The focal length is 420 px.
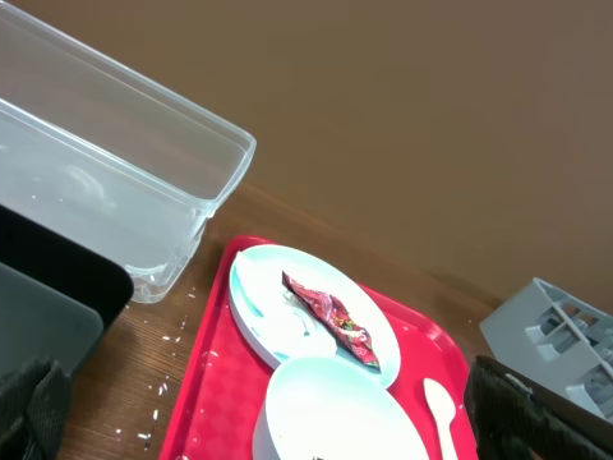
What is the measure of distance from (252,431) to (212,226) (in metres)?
0.24

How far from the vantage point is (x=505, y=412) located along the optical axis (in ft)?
0.27

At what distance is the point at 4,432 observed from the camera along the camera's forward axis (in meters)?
0.07

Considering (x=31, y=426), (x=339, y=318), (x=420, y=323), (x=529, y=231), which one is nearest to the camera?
(x=31, y=426)

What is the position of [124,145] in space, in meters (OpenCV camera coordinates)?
(-0.205, -0.096, 0.450)

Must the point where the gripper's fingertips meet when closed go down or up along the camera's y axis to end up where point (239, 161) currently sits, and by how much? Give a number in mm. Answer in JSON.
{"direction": "up", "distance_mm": 106}

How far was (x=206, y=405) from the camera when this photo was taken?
0.908ft

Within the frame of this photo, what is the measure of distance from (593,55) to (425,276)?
35.5 cm

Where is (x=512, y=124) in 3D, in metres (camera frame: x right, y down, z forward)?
(0.272, -0.140, 0.576)

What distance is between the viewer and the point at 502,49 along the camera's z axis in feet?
1.74

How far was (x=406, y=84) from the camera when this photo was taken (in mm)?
552

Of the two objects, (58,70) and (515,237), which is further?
(515,237)

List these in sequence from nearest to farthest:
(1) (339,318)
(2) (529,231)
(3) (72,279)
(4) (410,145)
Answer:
(3) (72,279)
(1) (339,318)
(4) (410,145)
(2) (529,231)

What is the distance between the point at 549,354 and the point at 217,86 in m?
0.53

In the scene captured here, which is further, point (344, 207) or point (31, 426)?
point (344, 207)

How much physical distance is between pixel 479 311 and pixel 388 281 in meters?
0.18

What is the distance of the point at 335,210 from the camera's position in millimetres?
640

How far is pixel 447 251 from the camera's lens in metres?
0.67

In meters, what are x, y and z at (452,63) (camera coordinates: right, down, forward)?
(0.182, -0.210, 0.539)

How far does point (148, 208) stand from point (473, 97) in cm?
44.8

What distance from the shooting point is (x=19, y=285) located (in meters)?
0.27

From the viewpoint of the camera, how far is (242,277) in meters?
0.39

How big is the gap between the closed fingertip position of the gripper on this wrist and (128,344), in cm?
22.8

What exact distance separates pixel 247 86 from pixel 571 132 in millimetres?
435

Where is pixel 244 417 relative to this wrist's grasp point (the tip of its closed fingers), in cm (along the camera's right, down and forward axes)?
(-3.4, 9.7, 19.2)

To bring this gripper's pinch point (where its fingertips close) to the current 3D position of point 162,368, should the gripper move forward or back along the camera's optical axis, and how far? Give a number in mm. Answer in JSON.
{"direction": "forward", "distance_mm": 191}

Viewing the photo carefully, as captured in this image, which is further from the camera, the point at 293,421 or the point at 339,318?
the point at 339,318
